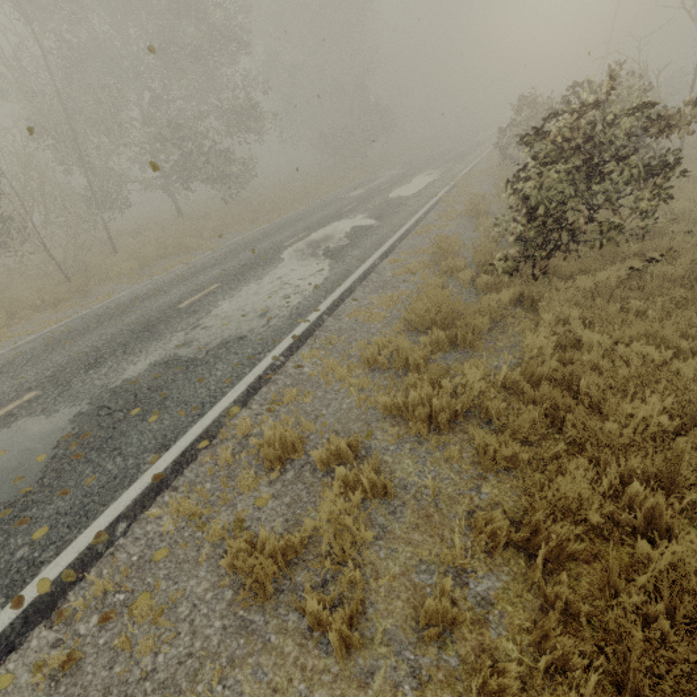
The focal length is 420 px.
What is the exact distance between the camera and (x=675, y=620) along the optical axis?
9.55ft

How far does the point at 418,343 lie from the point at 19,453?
18.8 feet

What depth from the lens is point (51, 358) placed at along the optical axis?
8.20m

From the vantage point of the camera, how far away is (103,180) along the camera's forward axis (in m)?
18.3

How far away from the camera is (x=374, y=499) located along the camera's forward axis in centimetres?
410

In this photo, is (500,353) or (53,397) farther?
(53,397)

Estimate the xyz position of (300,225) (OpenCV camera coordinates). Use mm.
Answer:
(-1893, -4838, 16324)

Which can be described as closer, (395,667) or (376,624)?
(395,667)

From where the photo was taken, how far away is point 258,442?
16.2ft

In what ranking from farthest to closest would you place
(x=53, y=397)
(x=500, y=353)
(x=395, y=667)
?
(x=53, y=397), (x=500, y=353), (x=395, y=667)

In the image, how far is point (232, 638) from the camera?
3.15 metres

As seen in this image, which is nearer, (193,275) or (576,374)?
(576,374)

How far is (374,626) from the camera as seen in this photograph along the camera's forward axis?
308 cm

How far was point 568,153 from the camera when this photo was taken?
6.87 metres

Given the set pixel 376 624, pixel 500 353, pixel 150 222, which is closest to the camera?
pixel 376 624

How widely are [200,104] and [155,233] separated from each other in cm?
1034

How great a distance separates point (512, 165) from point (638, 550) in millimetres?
22012

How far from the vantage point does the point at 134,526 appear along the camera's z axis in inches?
166

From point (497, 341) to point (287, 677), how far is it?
500 centimetres

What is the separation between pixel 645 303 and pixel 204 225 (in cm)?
1935

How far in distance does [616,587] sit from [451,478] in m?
1.49

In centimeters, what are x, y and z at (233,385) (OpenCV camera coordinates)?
(-170, 55, 618)

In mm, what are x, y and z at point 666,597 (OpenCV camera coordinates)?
(2099, 1645, 2895)
